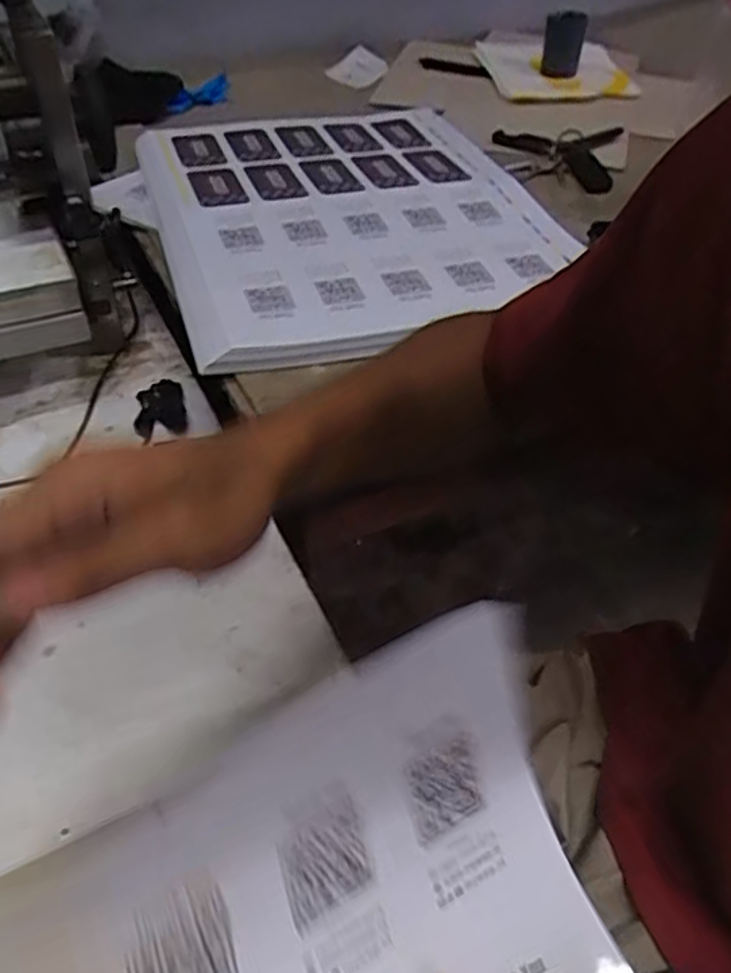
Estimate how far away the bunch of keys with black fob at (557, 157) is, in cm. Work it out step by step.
Edges: (491, 136), (623, 134)
Physical size ≈ 14.3 cm
Apparent size = √((623 − 491)² + (136 − 134)²) = 132 px
Focal length ≈ 760 px
Depth = focal length × physical size ÷ apparent size = 760 × 14.3 ÷ 132 = 82.3 cm
